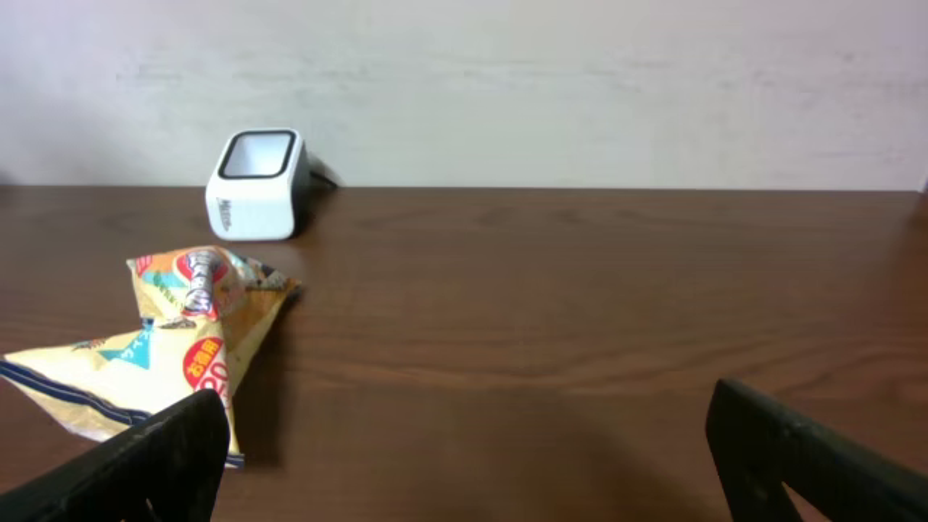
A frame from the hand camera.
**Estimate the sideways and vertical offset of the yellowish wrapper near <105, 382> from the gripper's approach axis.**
Left 173 mm and down 77 mm.

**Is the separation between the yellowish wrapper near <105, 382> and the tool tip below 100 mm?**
No.

